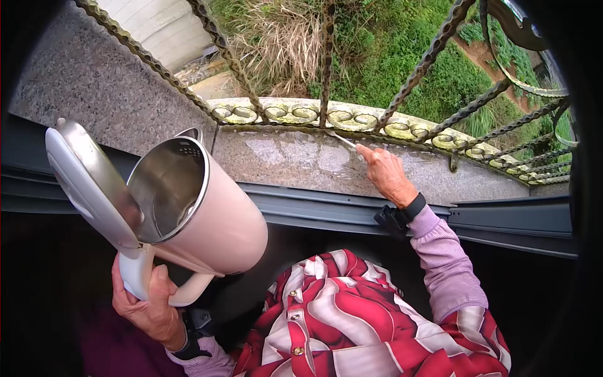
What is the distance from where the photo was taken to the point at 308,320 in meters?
0.204

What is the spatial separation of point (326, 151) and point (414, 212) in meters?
0.231

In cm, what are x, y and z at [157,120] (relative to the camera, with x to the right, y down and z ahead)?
(-21.9, -12.0, 24.2)

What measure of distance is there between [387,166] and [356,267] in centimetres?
20.4

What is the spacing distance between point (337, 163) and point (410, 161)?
0.187 metres

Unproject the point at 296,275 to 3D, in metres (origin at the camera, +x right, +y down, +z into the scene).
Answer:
(0.011, 0.166, 0.368)

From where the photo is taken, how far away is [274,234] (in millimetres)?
1348

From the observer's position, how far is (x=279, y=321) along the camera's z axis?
0.221 meters

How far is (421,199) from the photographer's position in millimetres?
282

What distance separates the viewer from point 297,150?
0.427 meters

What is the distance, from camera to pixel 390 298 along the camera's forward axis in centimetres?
20.6

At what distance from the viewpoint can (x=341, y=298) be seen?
22.9cm

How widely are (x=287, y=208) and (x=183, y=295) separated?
25.0cm

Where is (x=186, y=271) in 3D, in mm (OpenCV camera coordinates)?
(-170, 127, 261)

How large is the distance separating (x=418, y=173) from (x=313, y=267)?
0.333 meters

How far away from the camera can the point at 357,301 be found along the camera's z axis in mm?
210

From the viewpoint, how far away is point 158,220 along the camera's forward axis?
0.220 metres
